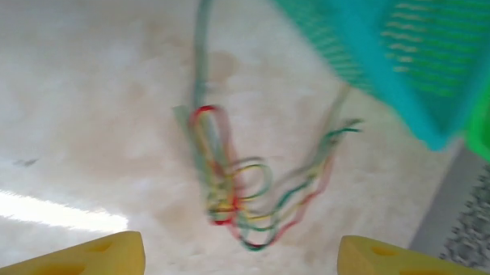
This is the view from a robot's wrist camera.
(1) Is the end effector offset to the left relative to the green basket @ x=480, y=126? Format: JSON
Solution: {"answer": true}
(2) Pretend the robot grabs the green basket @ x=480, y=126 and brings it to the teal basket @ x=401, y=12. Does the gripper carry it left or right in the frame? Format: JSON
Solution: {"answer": "left"}
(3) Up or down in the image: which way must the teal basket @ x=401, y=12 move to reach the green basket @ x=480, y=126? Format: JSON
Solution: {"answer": "down"}
